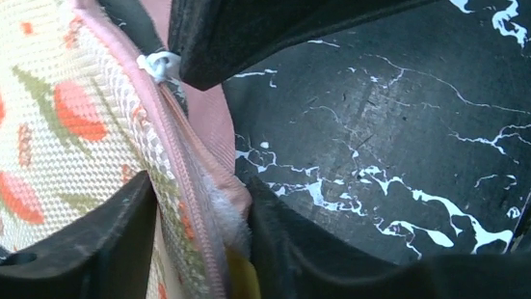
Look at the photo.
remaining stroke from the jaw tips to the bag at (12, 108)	3.6 centimetres.
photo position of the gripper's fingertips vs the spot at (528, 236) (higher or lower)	Higher.
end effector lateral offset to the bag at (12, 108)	7.8 centimetres to the left.
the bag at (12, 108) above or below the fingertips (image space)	Above.
